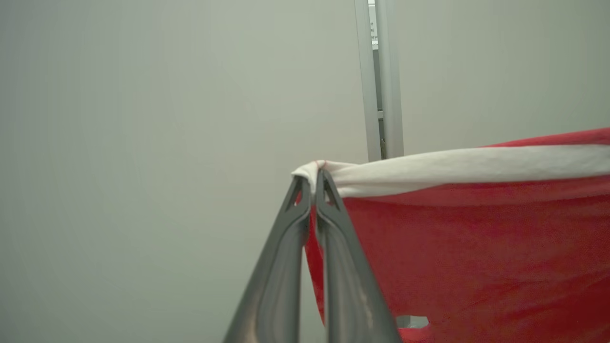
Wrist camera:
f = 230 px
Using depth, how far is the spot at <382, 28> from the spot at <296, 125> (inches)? 10.4
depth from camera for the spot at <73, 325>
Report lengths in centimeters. 48.2
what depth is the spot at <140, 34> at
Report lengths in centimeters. 39.4
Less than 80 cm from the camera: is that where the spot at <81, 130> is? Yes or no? Yes.
